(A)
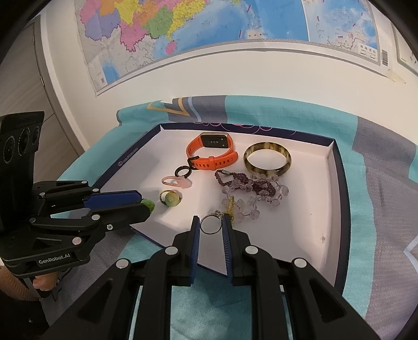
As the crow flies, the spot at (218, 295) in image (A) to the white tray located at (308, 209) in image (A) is 12 centimetres.
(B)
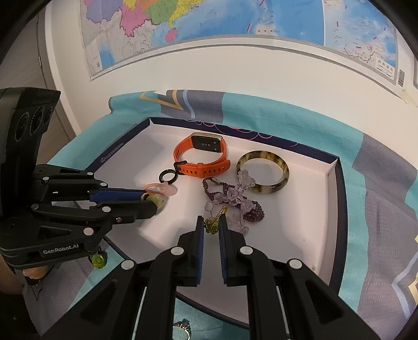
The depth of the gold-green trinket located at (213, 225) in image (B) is 13 centimetres.
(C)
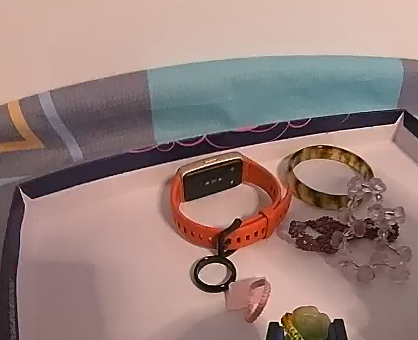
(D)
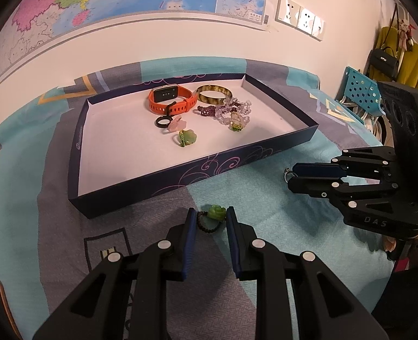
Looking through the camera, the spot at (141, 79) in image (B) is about 34 centimetres away.
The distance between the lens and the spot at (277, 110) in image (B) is 22 centimetres.
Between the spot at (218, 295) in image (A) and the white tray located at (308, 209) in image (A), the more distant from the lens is the white tray located at (308, 209) in image (A).
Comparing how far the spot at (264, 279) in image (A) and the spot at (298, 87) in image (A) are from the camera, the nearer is the spot at (264, 279) in image (A).
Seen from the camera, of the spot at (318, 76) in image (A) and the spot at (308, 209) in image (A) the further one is the spot at (318, 76) in image (A).
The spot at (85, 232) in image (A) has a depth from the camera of 8 centimetres.
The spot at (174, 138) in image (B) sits 24 centimetres from the camera.
